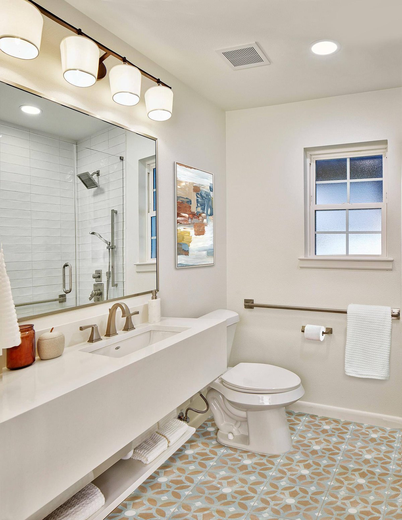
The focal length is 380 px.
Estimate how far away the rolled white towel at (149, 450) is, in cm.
183.7
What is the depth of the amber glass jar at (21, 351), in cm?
132.9
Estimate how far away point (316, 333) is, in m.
2.66
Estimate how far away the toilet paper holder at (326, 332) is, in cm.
270.3
